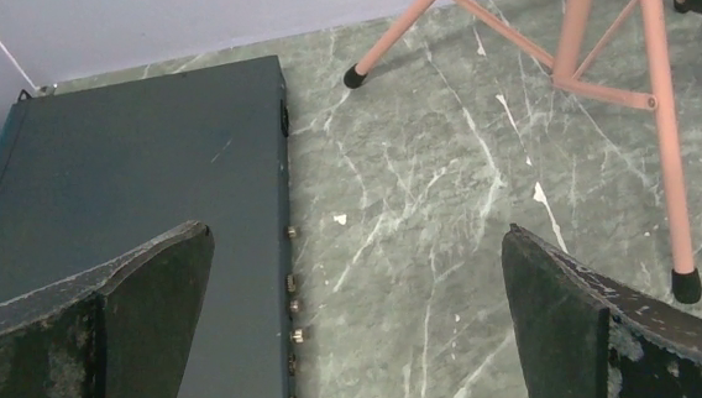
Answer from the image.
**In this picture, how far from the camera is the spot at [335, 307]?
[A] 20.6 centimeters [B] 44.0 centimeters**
[B] 44.0 centimeters

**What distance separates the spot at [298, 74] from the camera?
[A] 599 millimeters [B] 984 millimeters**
[A] 599 millimeters

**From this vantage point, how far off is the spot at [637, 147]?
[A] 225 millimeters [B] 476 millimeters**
[B] 476 millimeters

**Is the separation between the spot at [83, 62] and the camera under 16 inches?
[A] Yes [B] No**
[B] No

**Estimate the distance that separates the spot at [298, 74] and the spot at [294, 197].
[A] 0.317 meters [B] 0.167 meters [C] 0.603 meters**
[B] 0.167 meters

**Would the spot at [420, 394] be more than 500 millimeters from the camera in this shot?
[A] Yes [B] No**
[B] No

